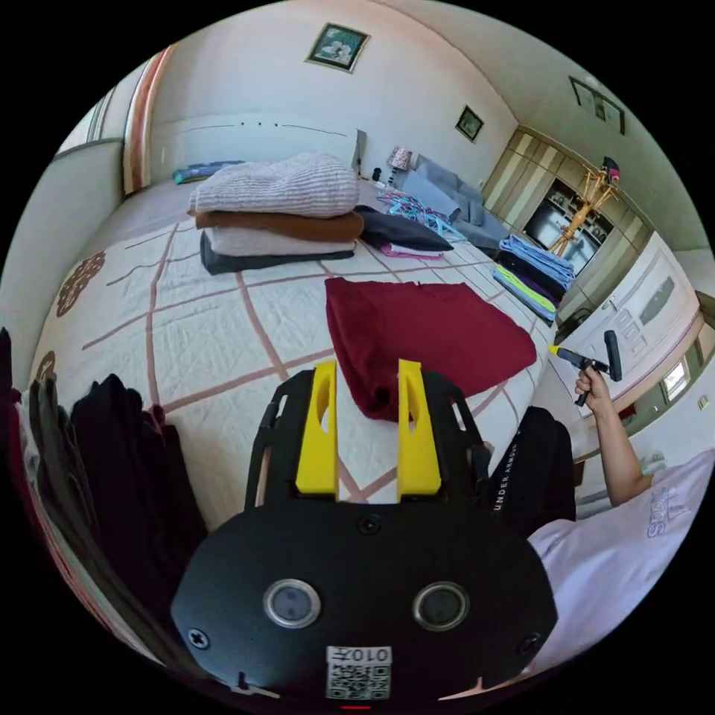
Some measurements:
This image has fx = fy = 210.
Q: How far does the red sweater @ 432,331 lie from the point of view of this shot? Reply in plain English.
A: Approximately 0.426 m.
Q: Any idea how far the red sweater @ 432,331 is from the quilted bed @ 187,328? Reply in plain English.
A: Roughly 0.473 m in a straight line.
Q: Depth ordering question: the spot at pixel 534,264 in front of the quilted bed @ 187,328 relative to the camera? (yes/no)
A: no
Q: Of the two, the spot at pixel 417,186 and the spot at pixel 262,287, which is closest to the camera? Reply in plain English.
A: The spot at pixel 262,287, it seems.
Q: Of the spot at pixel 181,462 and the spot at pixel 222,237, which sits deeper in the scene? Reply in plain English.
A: The spot at pixel 222,237 sits farther back.
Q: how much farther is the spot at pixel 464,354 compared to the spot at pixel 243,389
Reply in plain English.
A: Approximately 0.156 m.
